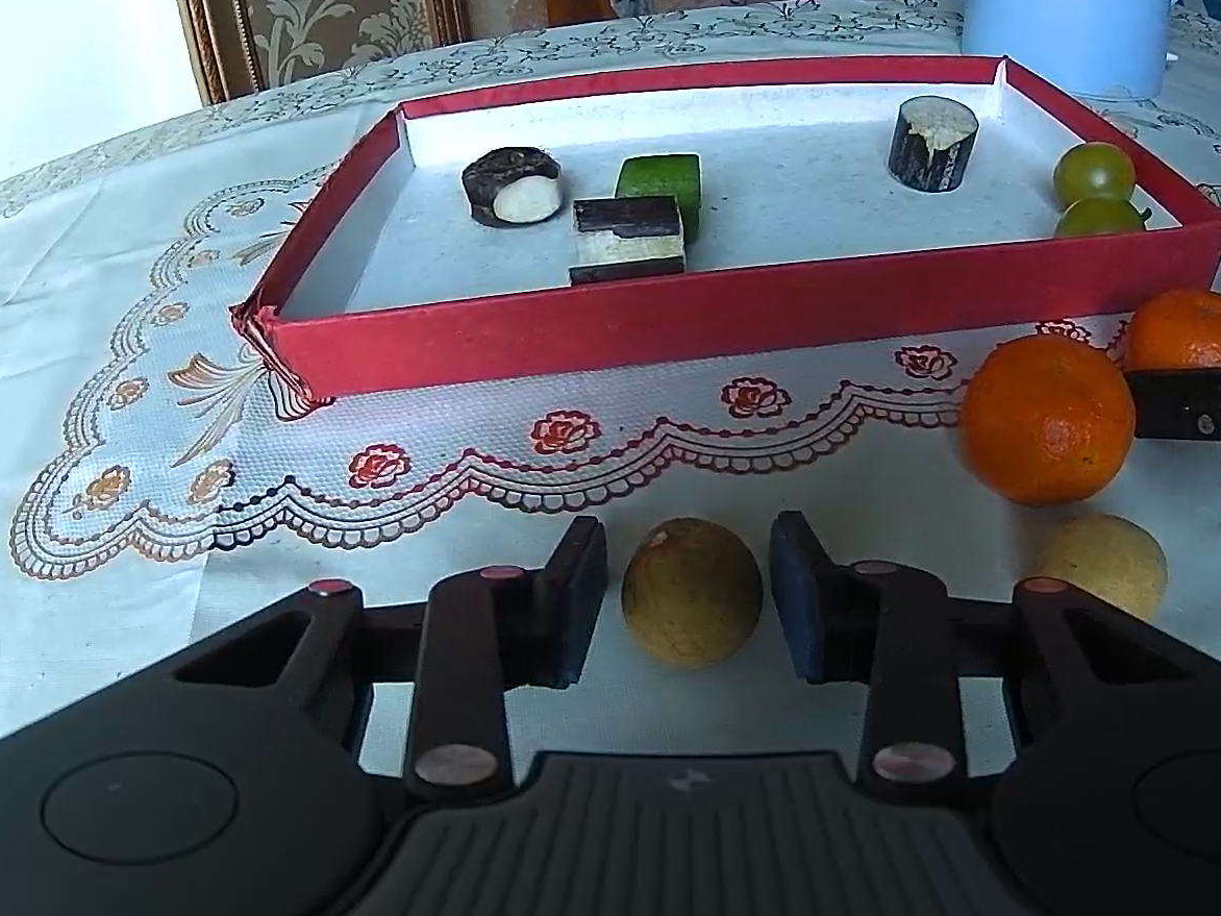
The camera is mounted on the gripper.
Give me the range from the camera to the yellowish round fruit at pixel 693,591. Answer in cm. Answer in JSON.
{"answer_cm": 13.7}
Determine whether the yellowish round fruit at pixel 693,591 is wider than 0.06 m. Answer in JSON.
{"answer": false}
